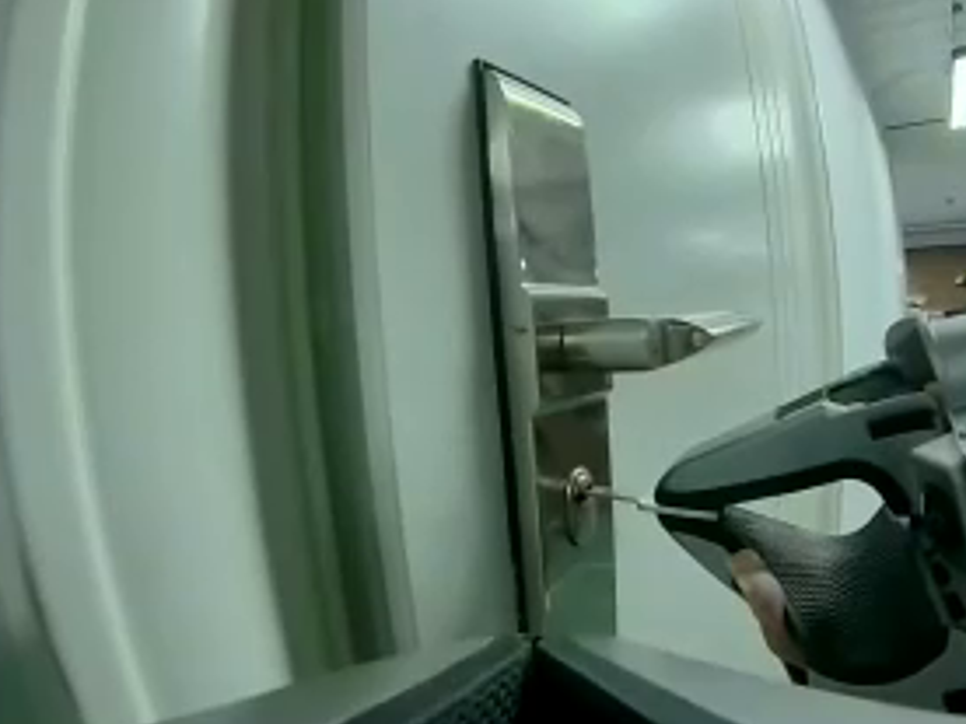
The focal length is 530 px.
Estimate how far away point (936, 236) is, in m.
3.53
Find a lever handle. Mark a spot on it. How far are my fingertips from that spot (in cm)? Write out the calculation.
Where the fingertips would meet: pixel (553, 623), depth ≈ 11.0 cm
Lever handle: pixel (582, 348), depth ≈ 22.0 cm
Ahead = object depth - fingertip depth = 22.0 - 11.0 = 11.0 cm
Right of the fingertips ≈ 1.9 cm
Down from the fingertips ≈ -6.7 cm
Total distance = sqrt(ahead^2 + right^2 + down^2) = sqrt(11.0^2 + 1.9^2 + (-6.7)^2) = 13.0 cm
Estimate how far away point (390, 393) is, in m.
0.18
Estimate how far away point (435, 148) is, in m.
0.19
